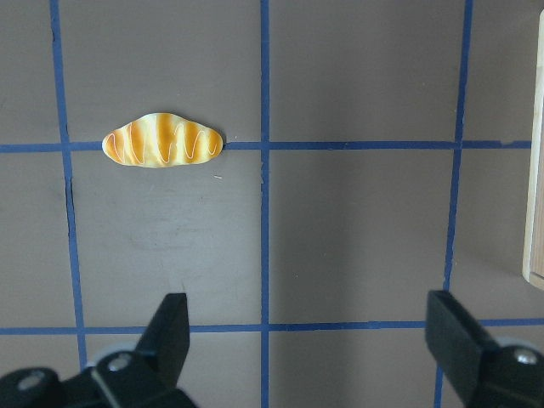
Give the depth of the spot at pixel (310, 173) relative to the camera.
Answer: It's about 49.2 cm away.
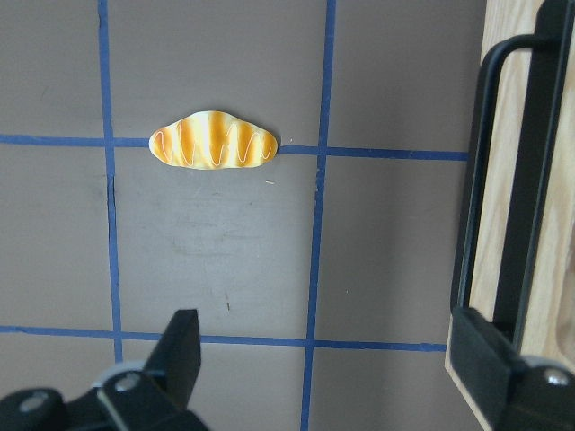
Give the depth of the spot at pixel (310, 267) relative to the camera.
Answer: It's about 50.1 cm away.
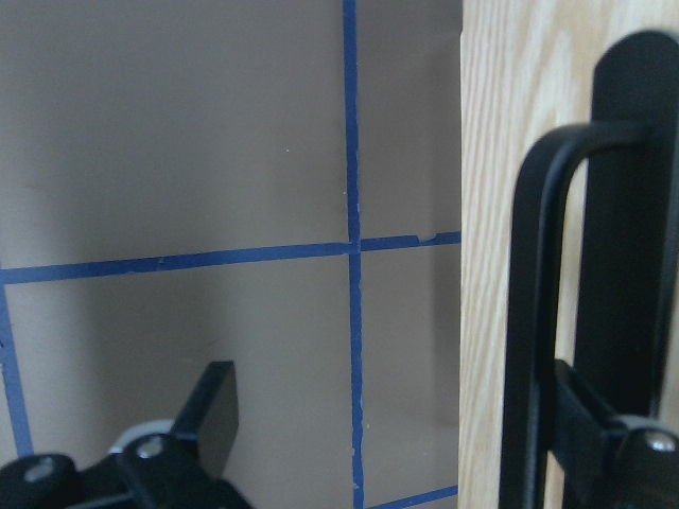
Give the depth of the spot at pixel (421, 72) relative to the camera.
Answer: It's about 37.2 cm away.
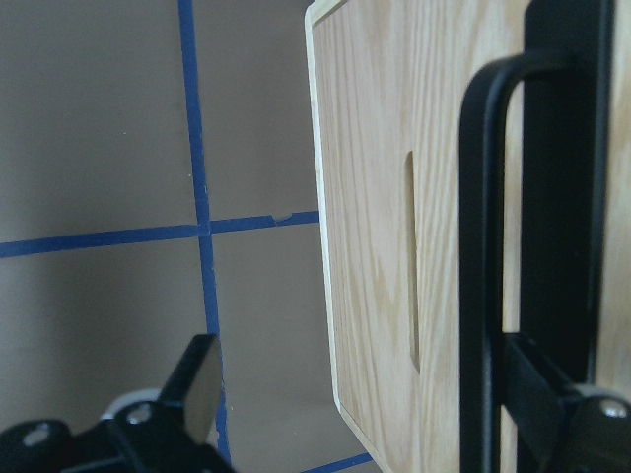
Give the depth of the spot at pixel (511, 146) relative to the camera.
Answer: It's about 16.4 cm away.
